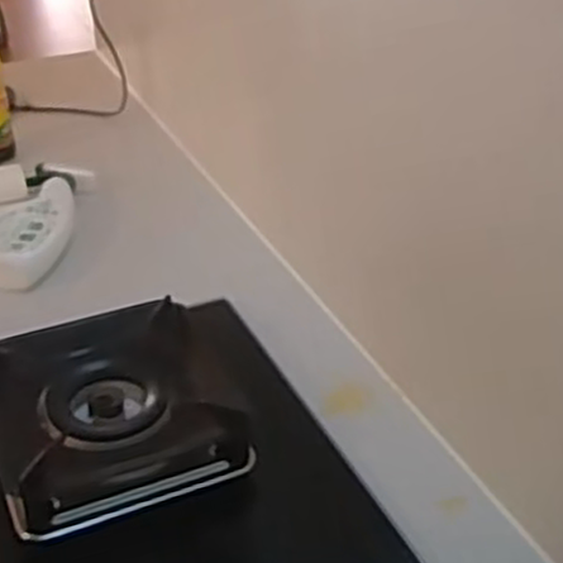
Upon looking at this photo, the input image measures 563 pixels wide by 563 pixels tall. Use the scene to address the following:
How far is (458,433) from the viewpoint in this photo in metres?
0.848

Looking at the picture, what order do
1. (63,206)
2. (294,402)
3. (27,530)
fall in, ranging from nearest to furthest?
1. (27,530)
2. (294,402)
3. (63,206)

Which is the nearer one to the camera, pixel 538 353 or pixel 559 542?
pixel 559 542

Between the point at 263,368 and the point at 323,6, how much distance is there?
462 millimetres

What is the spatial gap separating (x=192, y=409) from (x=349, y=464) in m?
0.151

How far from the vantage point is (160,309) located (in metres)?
0.840

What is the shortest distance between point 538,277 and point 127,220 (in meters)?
0.535

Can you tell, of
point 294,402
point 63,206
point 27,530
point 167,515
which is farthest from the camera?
point 63,206

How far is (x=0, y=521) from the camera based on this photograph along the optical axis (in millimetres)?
687

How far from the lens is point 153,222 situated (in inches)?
45.30

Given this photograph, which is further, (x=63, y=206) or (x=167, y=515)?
(x=63, y=206)

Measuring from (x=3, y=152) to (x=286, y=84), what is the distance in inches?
15.50

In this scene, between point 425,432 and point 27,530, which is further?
point 425,432

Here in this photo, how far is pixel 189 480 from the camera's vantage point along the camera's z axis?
2.360 ft

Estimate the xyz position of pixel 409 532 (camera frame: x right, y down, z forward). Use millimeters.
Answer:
(101, 199, 702)

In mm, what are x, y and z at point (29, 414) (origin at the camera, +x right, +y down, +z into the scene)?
(-220, 116, 762)

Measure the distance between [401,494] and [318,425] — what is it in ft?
0.351

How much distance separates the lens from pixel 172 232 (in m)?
1.132

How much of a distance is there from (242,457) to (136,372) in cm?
12.8

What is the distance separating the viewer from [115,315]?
2.741ft

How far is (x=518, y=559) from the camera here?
664mm

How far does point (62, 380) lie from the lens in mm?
782

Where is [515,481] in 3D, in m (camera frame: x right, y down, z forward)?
(0.209, 0.179, 0.793)
